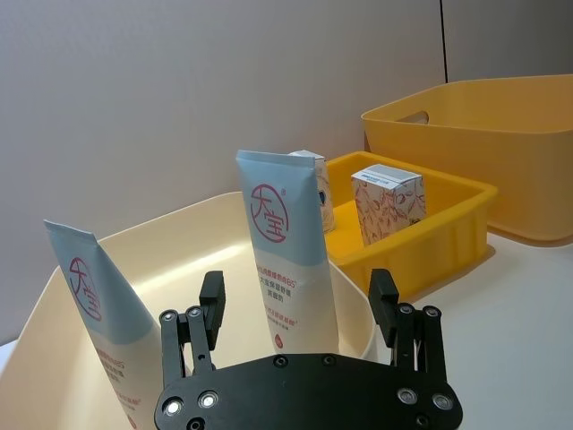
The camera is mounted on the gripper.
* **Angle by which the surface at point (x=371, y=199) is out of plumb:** 3°
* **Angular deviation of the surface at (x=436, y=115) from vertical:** 7°
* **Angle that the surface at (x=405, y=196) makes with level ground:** 84°
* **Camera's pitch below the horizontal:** 28°
